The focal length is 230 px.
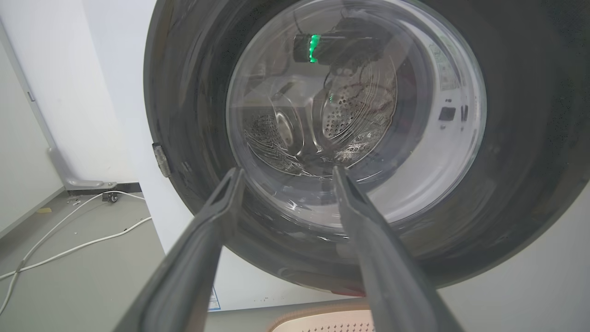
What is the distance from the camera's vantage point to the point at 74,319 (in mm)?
537

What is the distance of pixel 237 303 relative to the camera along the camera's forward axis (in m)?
0.520

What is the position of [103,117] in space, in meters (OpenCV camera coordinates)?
(-0.746, -0.169, 0.867)

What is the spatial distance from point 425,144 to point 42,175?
1.316 metres

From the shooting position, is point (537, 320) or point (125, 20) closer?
point (125, 20)

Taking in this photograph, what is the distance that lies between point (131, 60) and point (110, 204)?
96.2cm

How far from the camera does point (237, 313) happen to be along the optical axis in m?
0.546

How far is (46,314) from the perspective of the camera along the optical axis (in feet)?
1.779

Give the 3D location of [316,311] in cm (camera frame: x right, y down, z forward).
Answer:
(4.3, 27.9, 41.7)

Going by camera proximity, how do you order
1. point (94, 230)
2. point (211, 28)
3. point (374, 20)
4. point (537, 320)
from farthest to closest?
1. point (94, 230)
2. point (537, 320)
3. point (374, 20)
4. point (211, 28)

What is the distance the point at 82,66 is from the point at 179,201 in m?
0.801

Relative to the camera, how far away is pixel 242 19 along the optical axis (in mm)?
260

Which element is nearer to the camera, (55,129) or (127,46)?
(127,46)

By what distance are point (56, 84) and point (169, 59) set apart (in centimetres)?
92.7

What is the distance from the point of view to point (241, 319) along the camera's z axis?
1.760 ft

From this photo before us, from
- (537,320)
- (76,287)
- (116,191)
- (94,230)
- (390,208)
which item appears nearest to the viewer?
(390,208)

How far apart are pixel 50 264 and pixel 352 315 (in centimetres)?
92.7

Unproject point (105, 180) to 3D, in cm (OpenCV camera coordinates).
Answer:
(-84.6, 9.1, 99.7)

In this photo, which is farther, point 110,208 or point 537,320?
point 110,208

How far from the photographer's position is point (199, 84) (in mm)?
280

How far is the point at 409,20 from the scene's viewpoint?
0.961 ft

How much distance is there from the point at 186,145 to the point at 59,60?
88.5 cm

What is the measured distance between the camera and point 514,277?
612mm
